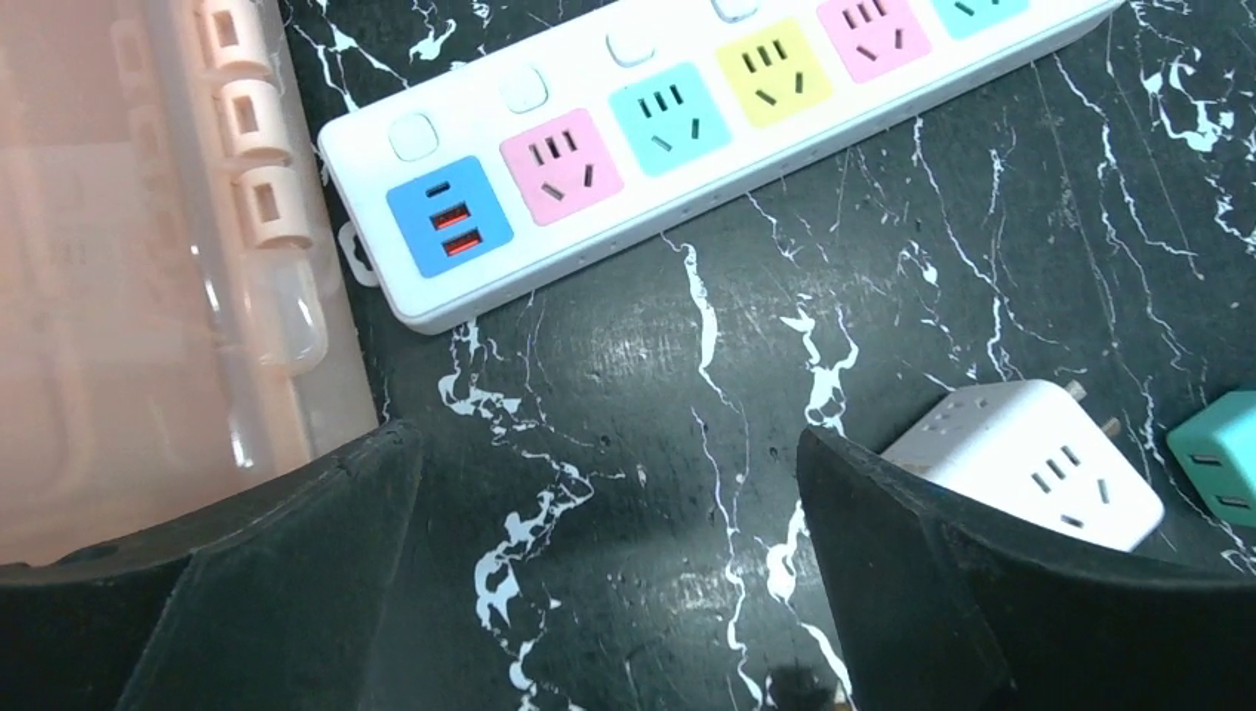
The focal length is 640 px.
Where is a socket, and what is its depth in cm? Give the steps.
Position in the image: (673, 126)
Endpoints: (627, 140), (712, 97)
Span in the image = √((712 - 627)² + (140 - 97)²) = 95 px
Physical span ≈ 3.4 cm
Distance = focal length · physical span / span in the image = 640 · 3.4 / 95 = 22.9 cm
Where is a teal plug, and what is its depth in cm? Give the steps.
Position in the image: (1215, 437)
Endpoints: (1211, 405), (1211, 511)
Span in the image = 511 - 405 = 106 px
Physical span ≈ 4.2 cm
Distance = focal length · physical span / span in the image = 640 · 4.2 / 106 = 25.4 cm
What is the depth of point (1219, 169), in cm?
26.4
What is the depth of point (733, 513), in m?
0.242
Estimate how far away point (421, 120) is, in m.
0.221
